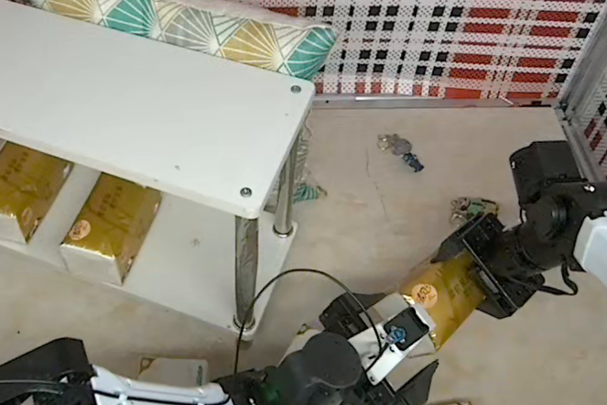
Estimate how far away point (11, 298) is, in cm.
98.7
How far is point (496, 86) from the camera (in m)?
1.259
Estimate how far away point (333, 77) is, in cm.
127.6
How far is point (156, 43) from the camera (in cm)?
83.4
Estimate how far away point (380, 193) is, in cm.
111.4
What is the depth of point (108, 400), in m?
0.497
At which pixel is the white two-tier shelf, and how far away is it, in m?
(167, 172), 0.694 m
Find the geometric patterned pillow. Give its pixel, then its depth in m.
(287, 47), 0.783 m
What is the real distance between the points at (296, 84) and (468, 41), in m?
0.568
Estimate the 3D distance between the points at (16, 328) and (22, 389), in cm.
49.8
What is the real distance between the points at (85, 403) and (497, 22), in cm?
98.0
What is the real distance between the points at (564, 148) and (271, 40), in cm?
34.2
